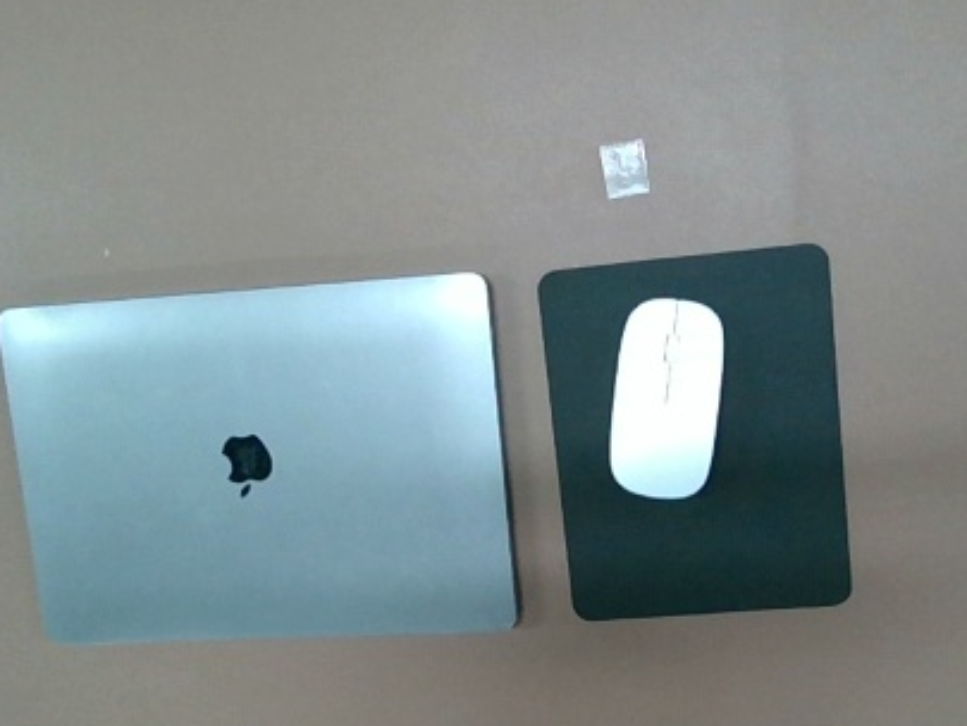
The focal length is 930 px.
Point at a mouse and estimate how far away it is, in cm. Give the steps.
Location: (667, 400)
Edge pixels: (655, 498), (678, 299)
Span in pixels = sqrt((678 - 655)^2 + (498 - 299)^2) = 200 px
Physical span ≈ 11.1 cm
Depth = focal length * physical span / span in pixels = 930 * 11.1 / 200 = 51.6 cm
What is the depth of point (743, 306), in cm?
51.6
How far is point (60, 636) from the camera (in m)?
0.585
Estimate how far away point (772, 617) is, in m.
0.540
